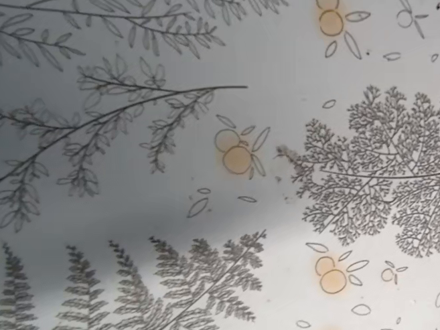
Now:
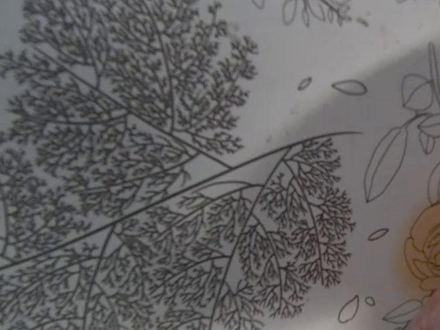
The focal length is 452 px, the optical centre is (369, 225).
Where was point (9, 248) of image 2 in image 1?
[415, 167]
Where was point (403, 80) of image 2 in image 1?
out of view
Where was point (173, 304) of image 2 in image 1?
out of view
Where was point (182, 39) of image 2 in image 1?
out of view
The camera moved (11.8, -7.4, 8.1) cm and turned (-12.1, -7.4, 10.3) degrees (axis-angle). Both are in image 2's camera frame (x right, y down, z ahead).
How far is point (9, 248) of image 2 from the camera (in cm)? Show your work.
In image 1: (415, 167)
Lens distortion: small
Without the rotation = (415, 167) rotated by (12.1, 7.4, -10.3) degrees = (458, 50)
Disparity in x = 458 - 9 = 449 px
Pixels from centre = 458 - 369 = 89 px
Depth = (focal length × move right - pixels from centre × move ahead) / disparity = (452 × 11.8 - 89 × 8.1) / 449 = (5333.6 - 720.9) / 449 = 4612.7 / 449 = 10.3 cm
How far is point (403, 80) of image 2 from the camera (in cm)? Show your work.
In image 1: out of view, so can't triangulate
Depth ≈ 11.6 cm
